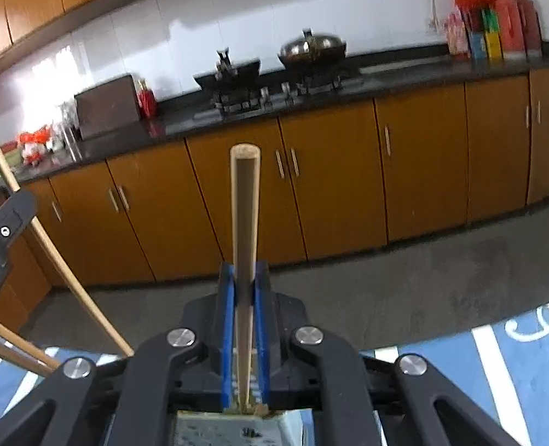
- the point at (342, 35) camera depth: 5.0ft
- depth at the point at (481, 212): 4.6ft
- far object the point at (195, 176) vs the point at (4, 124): The point at (4, 124)
